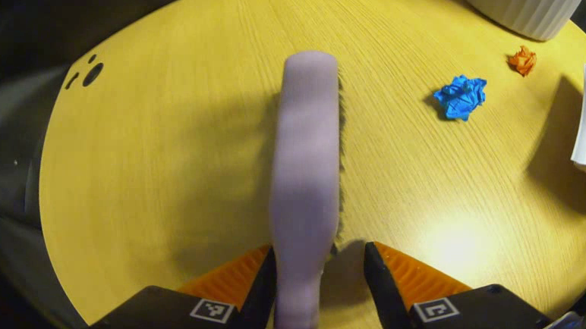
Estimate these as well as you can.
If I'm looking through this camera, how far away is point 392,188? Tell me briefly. I'd say 6.3 in.
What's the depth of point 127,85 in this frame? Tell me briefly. Point 127,85 sits about 9.2 in away.
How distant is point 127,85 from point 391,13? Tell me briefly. roughly 12.8 in
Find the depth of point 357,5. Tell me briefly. I'd estimate 8.2 in.
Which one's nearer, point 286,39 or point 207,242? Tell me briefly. point 207,242
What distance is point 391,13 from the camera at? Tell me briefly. Maybe 7.8 in.
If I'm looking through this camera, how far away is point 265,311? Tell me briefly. Approximately 4.2 in.
